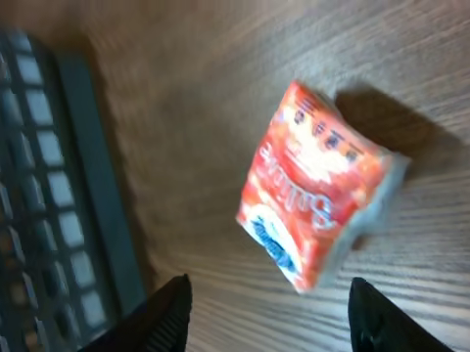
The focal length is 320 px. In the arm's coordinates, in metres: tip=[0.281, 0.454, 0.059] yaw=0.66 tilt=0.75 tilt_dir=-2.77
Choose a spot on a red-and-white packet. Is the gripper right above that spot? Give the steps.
Red-and-white packet: pixel (325, 176)
Going straight down, the gripper lands at: (327, 253)
Offset right in the image ≈ 0.000 m
Offset up in the image ≈ 0.030 m
Image right, in the arm's axes = (cos(yaw), sin(yaw)) = (cos(0.66), sin(0.66)) = (0.790, 0.613)
Image up, in the arm's axes = (-sin(yaw), cos(yaw)) = (-0.613, 0.790)
Move = offset right · image right + offset up · image up = 0.000 · (0.790, 0.613) + 0.030 · (-0.613, 0.790) = (-0.018, 0.024) m
Target = tip + move = (0.281, 0.454) + (-0.018, 0.024) = (0.263, 0.478) m
Distance to move = √((-0.018)² + 0.024²) = 0.030 m
Lined up (within 0.02 m)? 0.030 ≥ 0.02, so no
